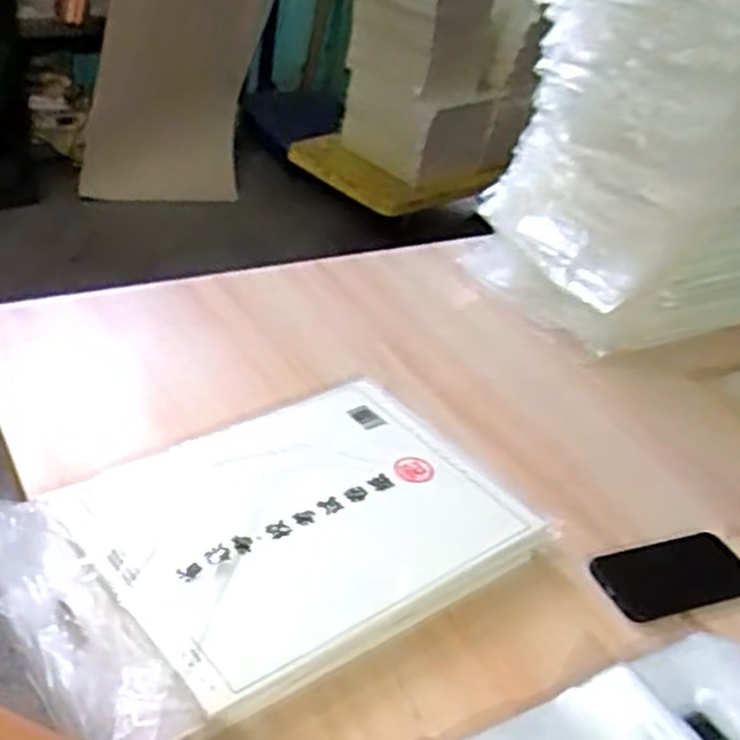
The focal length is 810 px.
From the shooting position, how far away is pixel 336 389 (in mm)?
905

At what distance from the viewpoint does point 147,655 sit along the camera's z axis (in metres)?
0.577

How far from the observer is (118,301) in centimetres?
104.9

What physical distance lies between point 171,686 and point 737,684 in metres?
0.456

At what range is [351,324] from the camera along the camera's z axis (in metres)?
1.085

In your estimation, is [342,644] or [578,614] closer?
[342,644]

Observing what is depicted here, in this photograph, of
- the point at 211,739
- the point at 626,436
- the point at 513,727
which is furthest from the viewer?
the point at 626,436

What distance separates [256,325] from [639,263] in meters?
0.446

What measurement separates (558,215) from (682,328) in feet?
0.702

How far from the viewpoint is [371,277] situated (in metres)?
1.192

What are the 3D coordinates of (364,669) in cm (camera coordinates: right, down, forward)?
(-0.4, 24.7, 64.1)

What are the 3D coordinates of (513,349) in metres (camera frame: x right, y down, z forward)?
(0.169, -0.012, 1.084)

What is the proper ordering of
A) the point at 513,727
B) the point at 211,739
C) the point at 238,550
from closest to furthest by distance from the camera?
1. the point at 211,739
2. the point at 513,727
3. the point at 238,550

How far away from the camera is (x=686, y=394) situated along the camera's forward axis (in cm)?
102.7

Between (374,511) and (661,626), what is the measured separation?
271mm

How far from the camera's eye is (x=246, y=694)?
0.573 meters

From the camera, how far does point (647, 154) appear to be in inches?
39.34

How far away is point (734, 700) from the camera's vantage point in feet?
2.168

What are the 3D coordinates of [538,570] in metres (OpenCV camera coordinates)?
(0.155, 0.193, 0.775)

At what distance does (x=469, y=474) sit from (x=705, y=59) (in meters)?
0.448

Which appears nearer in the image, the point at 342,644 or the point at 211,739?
the point at 211,739

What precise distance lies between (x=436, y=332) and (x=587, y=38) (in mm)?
344
